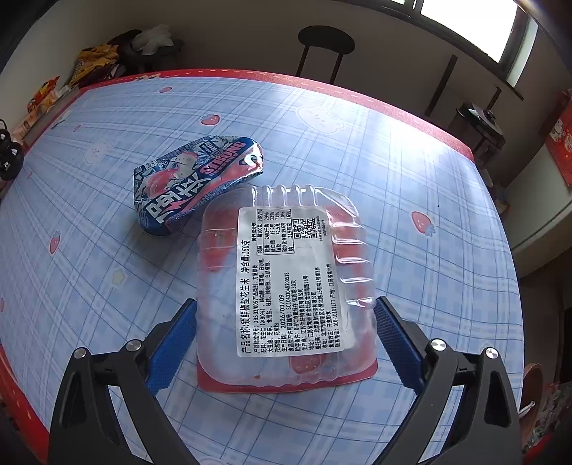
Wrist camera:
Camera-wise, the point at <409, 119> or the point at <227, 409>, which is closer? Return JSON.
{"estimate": "point at <227, 409>"}

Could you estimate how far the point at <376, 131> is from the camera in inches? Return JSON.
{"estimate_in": 9.6}

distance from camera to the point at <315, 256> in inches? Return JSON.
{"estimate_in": 4.4}

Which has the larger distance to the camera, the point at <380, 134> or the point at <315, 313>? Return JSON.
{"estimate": "point at <380, 134>"}

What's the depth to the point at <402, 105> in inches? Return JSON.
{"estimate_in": 35.9}

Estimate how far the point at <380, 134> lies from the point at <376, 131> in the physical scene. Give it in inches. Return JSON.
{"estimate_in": 0.3}

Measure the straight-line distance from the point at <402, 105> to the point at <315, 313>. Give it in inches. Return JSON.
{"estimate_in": 50.2}

